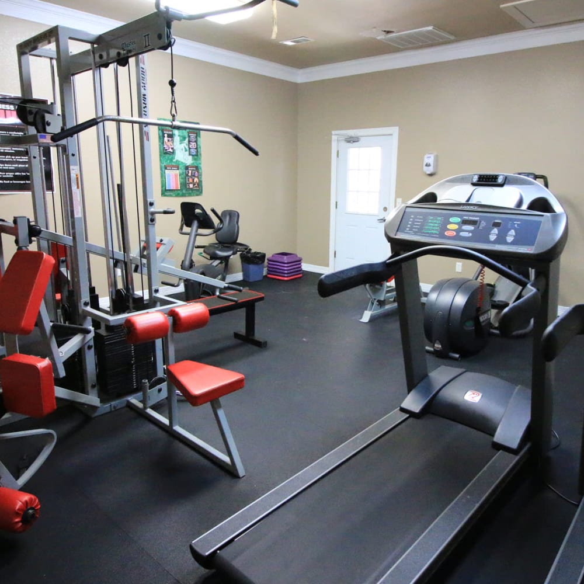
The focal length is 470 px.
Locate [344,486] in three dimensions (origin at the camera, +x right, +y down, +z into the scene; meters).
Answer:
(0.20, 0.76, 1.85)

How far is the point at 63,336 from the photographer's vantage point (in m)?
2.83

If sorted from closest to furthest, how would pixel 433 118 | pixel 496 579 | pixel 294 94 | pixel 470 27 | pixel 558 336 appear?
pixel 558 336 < pixel 496 579 < pixel 470 27 < pixel 433 118 < pixel 294 94

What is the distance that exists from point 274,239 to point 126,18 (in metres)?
3.21

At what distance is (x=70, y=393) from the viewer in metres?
2.50

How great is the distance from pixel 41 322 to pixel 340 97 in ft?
16.7

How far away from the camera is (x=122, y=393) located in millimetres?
2949

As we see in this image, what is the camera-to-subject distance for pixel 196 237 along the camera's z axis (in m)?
5.21

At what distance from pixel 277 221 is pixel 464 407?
15.9 feet

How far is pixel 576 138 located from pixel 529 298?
12.9 feet

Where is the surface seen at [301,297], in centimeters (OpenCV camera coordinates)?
(11, 7, 557)

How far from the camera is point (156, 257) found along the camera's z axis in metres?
2.80

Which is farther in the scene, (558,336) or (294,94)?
(294,94)

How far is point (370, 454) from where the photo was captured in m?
2.06

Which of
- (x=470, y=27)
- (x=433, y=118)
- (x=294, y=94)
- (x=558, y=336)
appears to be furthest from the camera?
(x=294, y=94)

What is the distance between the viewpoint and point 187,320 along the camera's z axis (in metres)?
2.47

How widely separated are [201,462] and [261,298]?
1830 mm

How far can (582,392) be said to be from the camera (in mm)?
3160

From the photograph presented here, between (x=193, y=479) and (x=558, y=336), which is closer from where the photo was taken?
(x=558, y=336)

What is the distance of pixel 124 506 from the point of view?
206cm

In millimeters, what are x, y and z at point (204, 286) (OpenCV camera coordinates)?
(-924, -58, 4980)

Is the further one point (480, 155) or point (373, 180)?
point (373, 180)

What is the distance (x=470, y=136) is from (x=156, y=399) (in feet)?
14.1
